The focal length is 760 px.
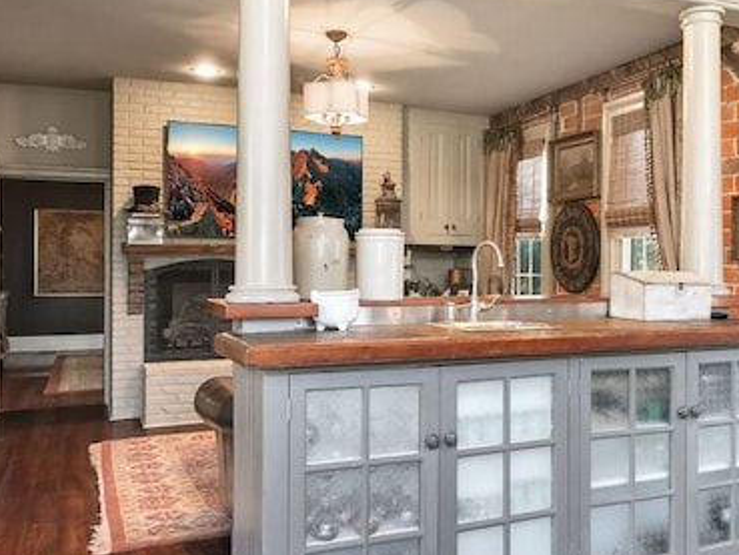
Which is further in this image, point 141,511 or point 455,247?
point 455,247

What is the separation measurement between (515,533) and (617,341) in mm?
761

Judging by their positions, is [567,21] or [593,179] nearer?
[567,21]

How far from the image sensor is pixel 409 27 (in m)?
4.95

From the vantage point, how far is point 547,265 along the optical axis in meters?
6.71

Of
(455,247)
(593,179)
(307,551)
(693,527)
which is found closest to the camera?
(307,551)

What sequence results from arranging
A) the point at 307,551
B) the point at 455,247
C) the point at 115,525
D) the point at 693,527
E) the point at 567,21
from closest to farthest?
the point at 307,551, the point at 693,527, the point at 115,525, the point at 567,21, the point at 455,247

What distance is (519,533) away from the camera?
259 centimetres

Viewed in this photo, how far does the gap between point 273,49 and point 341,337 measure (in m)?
1.08

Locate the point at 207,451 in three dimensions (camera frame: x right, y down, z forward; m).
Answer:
(-1.09, 1.19, 5.37)

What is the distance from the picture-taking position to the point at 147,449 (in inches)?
215

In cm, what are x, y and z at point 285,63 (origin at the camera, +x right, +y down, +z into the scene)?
(-30, -78, 280)

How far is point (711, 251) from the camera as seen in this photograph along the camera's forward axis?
3.42 metres

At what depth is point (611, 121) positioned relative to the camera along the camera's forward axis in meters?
5.84

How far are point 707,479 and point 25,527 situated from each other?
3.15 meters

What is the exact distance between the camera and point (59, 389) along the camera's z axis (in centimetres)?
821

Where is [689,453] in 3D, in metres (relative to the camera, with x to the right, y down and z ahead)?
(1.24, 0.69, 2.80)

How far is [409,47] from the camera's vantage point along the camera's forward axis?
5.41 m

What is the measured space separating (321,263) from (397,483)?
3.31 ft

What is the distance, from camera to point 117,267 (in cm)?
676

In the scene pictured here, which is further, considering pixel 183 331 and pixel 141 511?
pixel 183 331

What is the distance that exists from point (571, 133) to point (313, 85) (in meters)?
2.61

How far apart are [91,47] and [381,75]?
7.01 ft
